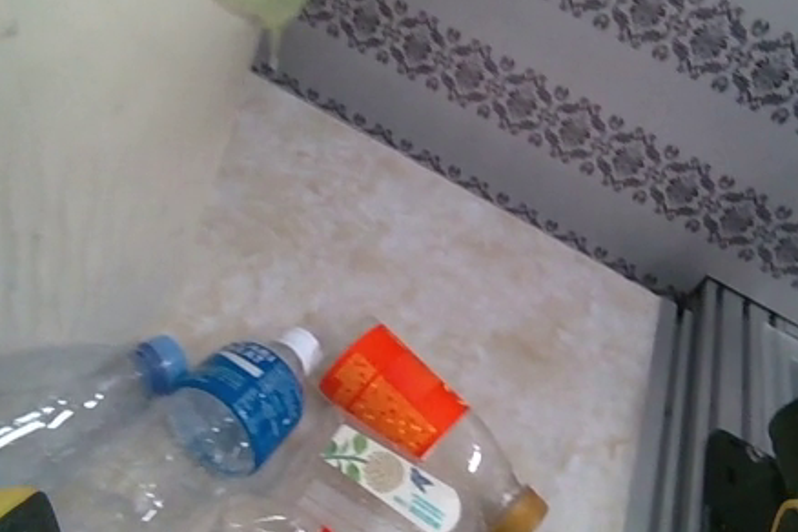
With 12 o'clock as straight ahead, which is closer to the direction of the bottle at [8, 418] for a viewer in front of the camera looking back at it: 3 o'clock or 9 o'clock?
3 o'clock

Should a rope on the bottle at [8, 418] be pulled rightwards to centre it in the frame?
yes

